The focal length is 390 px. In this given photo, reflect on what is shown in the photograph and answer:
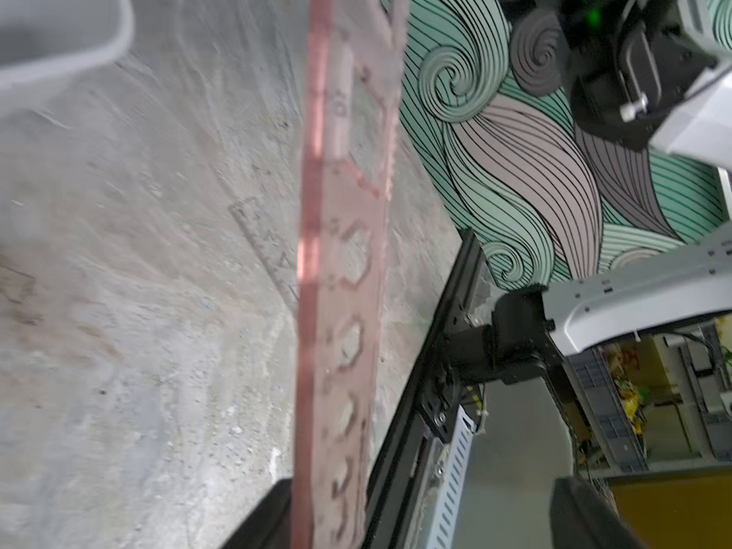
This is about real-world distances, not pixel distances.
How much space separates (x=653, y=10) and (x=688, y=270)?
0.766 feet

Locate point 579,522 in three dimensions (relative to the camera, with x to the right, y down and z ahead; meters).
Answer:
(0.043, 0.047, 0.072)

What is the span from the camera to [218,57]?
1.190 feet

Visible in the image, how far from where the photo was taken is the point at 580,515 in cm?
7.3

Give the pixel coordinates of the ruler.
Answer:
(346, 259)

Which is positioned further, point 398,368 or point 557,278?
point 557,278

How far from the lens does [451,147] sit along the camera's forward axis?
2.251 ft

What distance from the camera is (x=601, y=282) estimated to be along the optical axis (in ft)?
1.215

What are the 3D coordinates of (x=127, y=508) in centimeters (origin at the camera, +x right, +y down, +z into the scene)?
(-11.6, 11.0, 21.7)

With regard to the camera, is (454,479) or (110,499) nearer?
(110,499)

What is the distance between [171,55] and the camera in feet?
1.064

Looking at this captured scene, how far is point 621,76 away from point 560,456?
0.772 metres

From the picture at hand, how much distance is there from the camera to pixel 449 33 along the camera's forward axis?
606 millimetres

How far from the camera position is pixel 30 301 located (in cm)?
21.6

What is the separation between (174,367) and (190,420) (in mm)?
31

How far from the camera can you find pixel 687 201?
588 mm

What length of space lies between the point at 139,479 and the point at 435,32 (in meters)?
0.644

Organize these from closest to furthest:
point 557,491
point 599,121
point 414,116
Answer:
point 557,491 < point 599,121 < point 414,116
